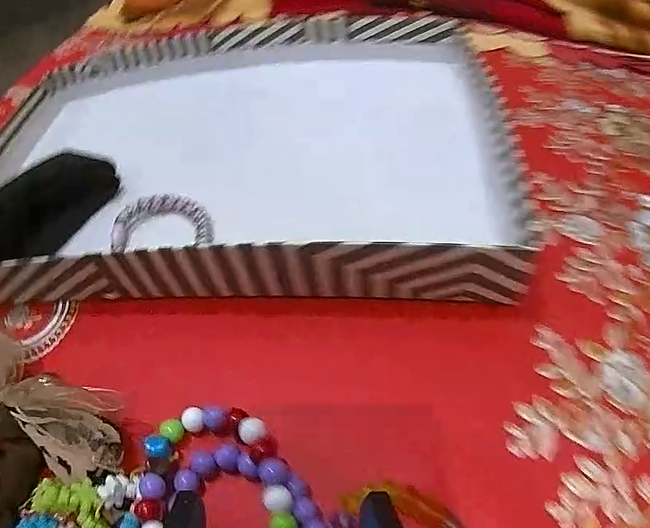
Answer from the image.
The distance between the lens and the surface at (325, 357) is 19 centimeters.
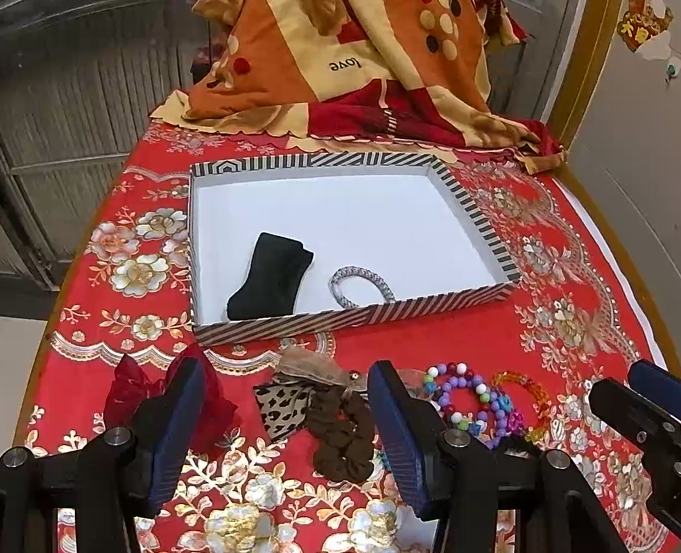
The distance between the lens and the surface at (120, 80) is 65 centimeters.
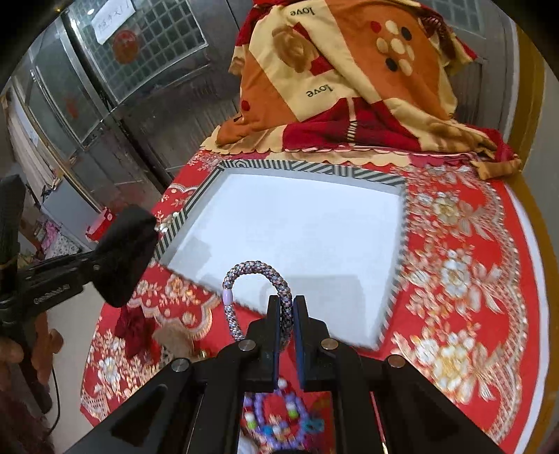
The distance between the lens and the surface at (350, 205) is 29 centimeters.
